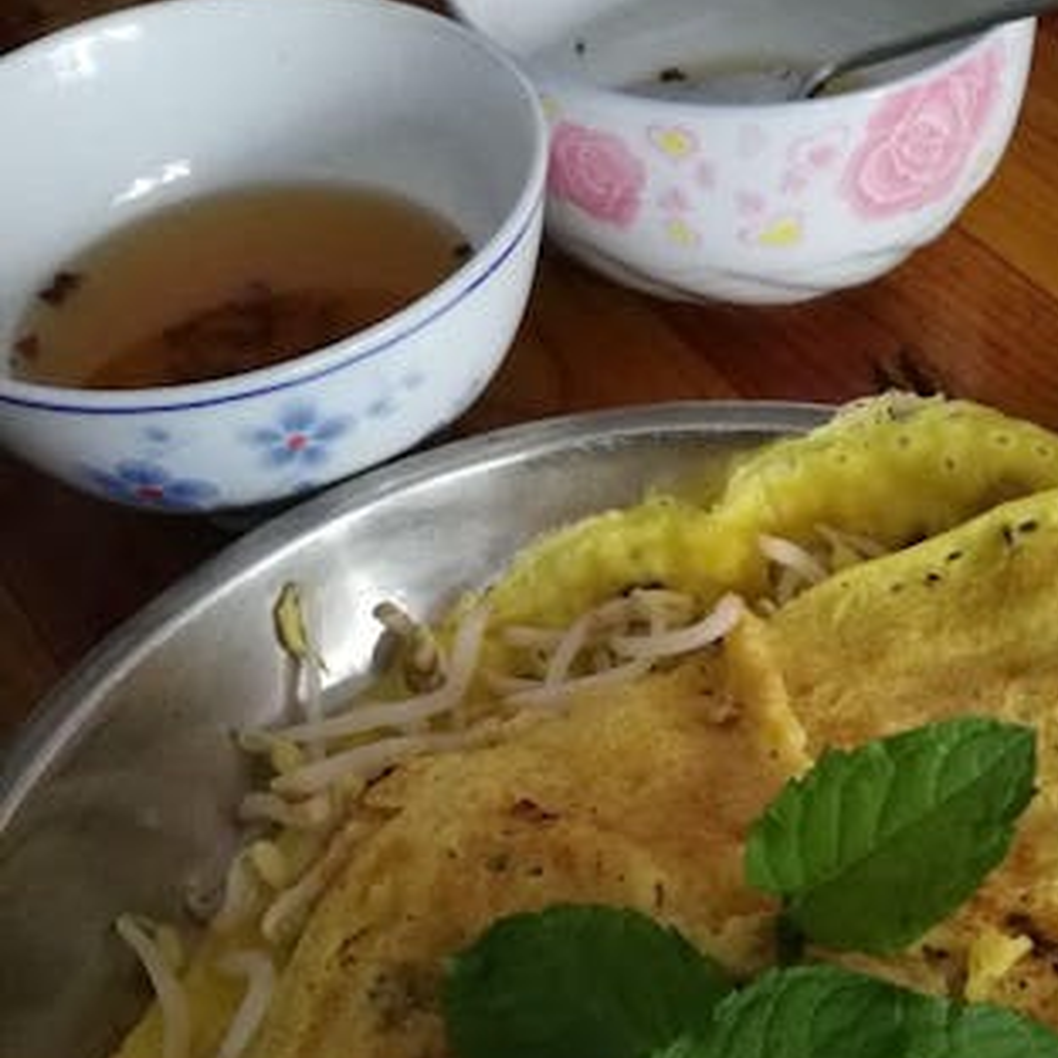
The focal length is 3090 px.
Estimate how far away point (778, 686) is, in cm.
48.4
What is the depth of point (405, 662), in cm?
53.1
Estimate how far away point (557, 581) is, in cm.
53.1
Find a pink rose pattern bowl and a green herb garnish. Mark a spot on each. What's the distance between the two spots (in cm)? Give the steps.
Pink rose pattern bowl: pixel (785, 174), depth ≈ 55.3 cm
Green herb garnish: pixel (764, 1052), depth ≈ 41.5 cm
Gap across the image ≈ 14.4 cm
Depth gap = 55.3 − 41.5 = 13.8 cm
Distance = √(gap across the image² + depth gap²) = √(14.4² + 13.8²) = 19.9 cm
